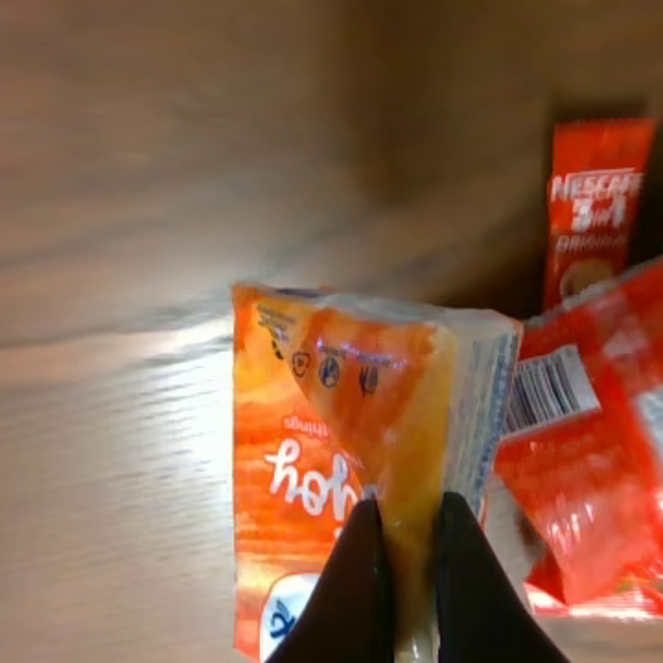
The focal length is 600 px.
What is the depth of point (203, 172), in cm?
18.6
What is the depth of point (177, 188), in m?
0.188
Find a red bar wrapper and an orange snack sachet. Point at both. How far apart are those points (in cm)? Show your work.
Red bar wrapper: pixel (638, 466), depth ≈ 17.5 cm
Orange snack sachet: pixel (601, 146), depth ≈ 18.1 cm
Gap across the image ≈ 9.7 cm
Depth gap = 18.1 - 17.5 = 0.6 cm
Total distance = √(gap across the image² + depth gap²) = √(9.7² + 0.6²) = 9.7 cm
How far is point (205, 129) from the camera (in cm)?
18.1
